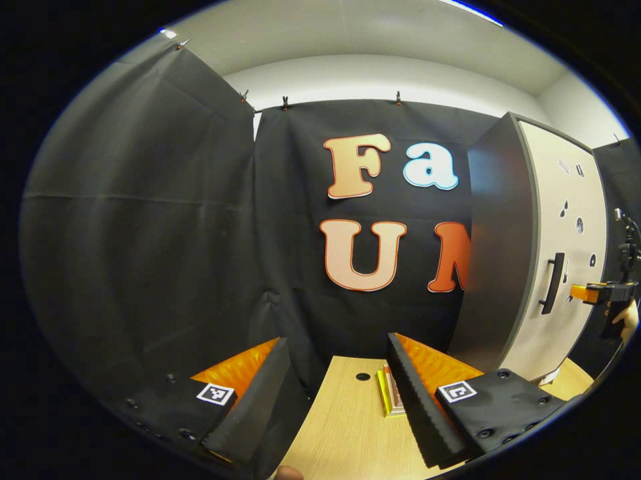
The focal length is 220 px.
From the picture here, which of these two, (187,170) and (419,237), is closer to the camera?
(187,170)

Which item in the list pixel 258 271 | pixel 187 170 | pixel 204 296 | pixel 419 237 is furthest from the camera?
pixel 258 271

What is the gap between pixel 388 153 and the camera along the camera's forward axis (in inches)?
32.19

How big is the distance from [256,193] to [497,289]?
3.241 feet

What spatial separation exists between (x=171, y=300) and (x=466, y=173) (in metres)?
1.173

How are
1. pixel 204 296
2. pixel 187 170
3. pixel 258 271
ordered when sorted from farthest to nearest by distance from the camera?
pixel 258 271 → pixel 204 296 → pixel 187 170

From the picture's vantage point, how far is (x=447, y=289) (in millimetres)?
757

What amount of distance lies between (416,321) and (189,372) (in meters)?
0.902

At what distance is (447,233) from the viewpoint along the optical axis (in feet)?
2.453

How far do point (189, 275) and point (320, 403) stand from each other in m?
0.629

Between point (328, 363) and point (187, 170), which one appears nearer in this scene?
point (187, 170)

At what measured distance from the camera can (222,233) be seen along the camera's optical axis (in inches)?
27.49

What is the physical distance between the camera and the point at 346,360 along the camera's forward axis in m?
0.809

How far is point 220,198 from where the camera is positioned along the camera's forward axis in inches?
27.12

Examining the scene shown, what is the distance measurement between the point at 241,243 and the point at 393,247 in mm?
614

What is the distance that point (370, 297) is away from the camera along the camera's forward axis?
86.8 cm

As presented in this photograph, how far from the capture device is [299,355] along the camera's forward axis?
948mm

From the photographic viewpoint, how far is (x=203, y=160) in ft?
1.891

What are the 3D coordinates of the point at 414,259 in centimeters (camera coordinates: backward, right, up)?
(-80.1, 37.8, -8.7)

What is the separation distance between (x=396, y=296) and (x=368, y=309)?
14.0cm

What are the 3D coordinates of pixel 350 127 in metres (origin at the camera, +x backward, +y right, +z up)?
(-0.865, 0.133, 0.604)

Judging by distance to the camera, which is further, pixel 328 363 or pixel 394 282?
pixel 328 363

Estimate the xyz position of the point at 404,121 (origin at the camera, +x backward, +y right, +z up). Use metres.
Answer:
(-0.802, 0.381, 0.636)
